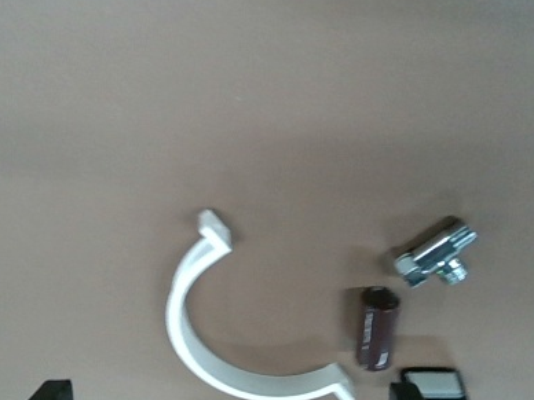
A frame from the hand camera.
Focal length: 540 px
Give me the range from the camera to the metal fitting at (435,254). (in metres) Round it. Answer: about 0.38 metres
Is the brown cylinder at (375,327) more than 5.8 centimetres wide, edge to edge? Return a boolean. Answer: false
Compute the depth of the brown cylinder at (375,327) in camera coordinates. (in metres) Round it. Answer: about 0.40 metres
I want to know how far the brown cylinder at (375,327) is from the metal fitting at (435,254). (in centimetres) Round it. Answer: about 7 centimetres
